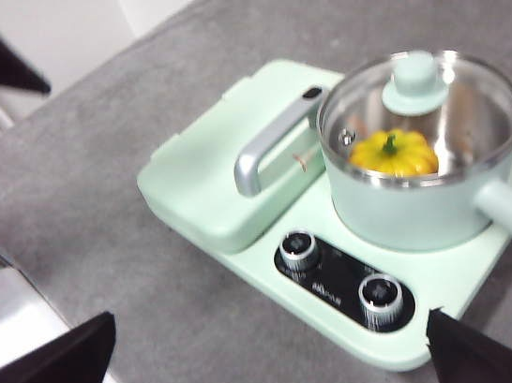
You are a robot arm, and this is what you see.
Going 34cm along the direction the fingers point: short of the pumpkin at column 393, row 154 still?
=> no
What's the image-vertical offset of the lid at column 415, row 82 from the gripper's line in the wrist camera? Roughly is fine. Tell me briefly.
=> Should be 6cm up.
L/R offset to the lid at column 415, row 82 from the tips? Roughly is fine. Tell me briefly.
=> Just about 11cm to the right.
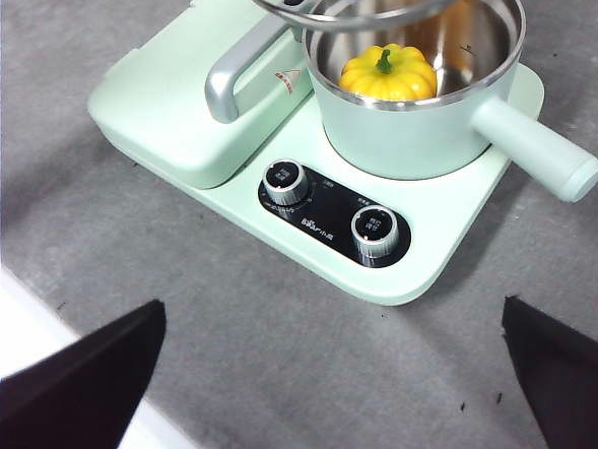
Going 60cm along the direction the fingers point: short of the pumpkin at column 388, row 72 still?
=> no
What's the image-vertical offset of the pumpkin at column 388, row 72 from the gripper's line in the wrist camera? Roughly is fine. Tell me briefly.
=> Should be 4cm up.
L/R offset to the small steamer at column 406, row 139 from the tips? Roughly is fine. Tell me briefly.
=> Just about 5cm to the right.
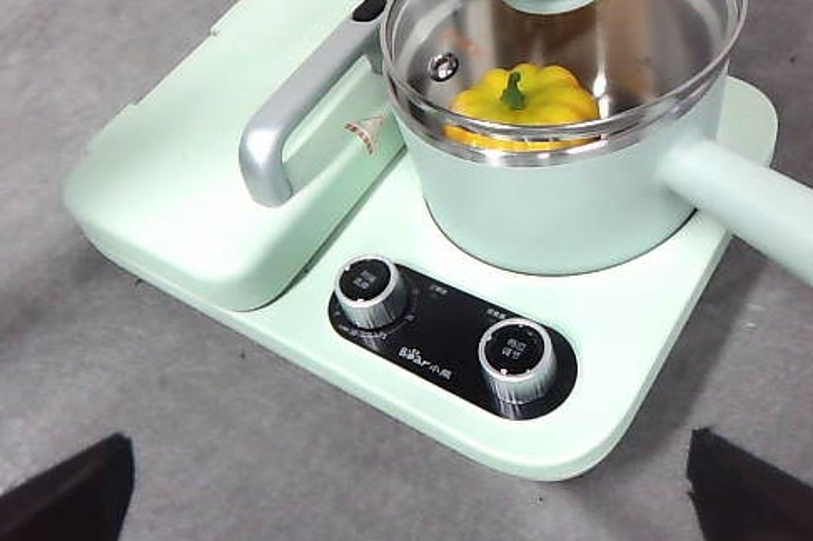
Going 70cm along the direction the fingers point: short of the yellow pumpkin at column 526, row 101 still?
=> no
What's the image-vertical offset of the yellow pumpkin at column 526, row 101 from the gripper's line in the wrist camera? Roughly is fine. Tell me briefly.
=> Should be 2cm up.
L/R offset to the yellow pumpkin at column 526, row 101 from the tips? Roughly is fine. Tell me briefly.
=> Just about 6cm to the right.
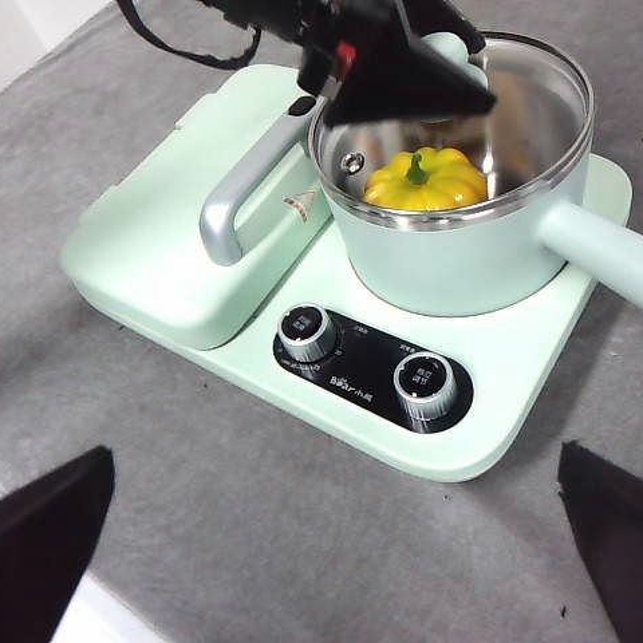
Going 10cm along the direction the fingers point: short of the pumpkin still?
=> yes
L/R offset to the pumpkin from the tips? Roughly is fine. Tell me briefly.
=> Just about 6cm to the right.
